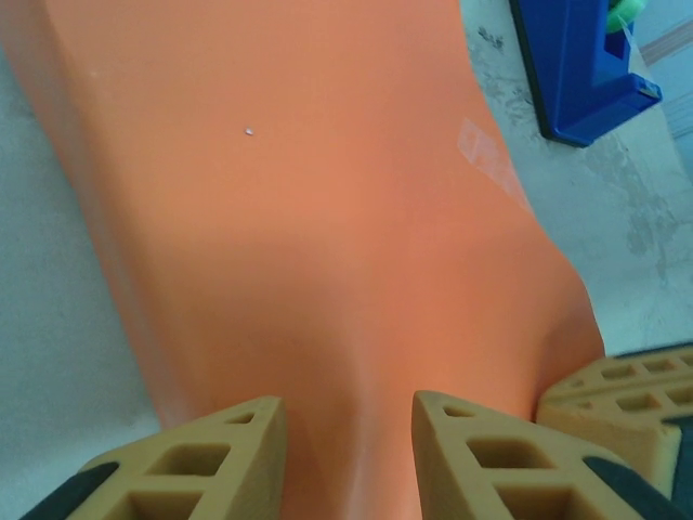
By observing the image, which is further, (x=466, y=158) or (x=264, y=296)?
(x=466, y=158)

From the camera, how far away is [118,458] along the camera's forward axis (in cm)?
6.6

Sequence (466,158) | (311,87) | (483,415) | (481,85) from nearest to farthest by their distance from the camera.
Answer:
(483,415), (311,87), (466,158), (481,85)

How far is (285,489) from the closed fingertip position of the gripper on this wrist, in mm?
23

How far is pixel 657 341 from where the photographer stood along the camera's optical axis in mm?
359

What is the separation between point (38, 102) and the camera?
0.461 feet

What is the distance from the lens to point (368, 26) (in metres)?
0.152

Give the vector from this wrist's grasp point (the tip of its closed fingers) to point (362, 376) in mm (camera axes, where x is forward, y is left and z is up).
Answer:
(17, -4, 3)

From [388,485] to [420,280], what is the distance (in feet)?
0.191

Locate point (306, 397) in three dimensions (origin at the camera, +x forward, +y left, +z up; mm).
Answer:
(102, 8, -34)

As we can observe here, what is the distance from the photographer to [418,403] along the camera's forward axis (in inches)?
3.39

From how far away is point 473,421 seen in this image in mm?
75

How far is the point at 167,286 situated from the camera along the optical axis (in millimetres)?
91

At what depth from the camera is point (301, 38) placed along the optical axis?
0.433 ft

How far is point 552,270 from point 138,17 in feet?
0.542

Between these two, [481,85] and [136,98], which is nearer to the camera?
[136,98]

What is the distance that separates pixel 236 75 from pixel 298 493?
10.7 centimetres

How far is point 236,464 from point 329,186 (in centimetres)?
7.7

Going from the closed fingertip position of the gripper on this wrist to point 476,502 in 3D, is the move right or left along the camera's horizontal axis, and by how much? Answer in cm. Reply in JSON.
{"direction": "right", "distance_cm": 1.7}

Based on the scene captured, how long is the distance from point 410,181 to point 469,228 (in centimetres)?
2.8

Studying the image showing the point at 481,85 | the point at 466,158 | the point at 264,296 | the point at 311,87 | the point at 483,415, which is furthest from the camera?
the point at 481,85

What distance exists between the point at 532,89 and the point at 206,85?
315 millimetres

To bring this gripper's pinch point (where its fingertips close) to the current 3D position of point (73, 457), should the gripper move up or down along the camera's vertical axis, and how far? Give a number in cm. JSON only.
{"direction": "down", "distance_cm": 2.9}

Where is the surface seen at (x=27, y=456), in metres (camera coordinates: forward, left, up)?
(0.125, 0.094, -0.060)

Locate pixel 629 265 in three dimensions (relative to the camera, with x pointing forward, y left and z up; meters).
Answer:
(0.364, -0.250, -0.008)

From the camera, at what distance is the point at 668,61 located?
21.71 inches
